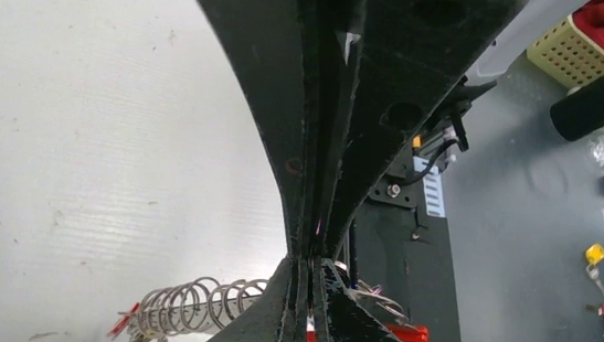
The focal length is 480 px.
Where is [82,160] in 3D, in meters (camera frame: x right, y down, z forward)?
(-0.176, -0.008, 0.392)

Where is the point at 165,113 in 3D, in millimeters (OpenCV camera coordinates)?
(-124, -52, 444)

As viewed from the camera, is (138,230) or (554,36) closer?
(138,230)

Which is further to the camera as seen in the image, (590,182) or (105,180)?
(590,182)

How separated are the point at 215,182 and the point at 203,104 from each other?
8.1 cm

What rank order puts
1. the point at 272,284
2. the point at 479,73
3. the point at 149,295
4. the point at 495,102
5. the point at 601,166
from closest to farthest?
the point at 272,284 < the point at 149,295 < the point at 479,73 < the point at 495,102 < the point at 601,166

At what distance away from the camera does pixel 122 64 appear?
0.445m

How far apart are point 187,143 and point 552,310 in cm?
48.4

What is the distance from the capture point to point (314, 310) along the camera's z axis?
0.322 ft

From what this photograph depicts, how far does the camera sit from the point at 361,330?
0.085m

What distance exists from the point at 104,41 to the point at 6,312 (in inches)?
9.70

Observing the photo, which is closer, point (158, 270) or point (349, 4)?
point (349, 4)

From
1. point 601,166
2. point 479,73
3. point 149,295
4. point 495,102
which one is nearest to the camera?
point 149,295

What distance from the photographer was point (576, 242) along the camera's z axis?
658 mm

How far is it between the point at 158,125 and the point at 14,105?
0.110 m

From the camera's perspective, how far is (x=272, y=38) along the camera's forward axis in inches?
3.62

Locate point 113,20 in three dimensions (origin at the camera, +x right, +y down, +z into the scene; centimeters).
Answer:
(-17.4, -13.8, 45.9)

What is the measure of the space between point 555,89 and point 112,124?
705 mm

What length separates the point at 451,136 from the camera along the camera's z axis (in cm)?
56.1

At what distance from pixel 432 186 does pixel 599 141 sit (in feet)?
1.378

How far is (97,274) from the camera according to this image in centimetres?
36.1

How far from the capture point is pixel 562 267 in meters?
0.622

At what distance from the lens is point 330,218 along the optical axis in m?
0.135
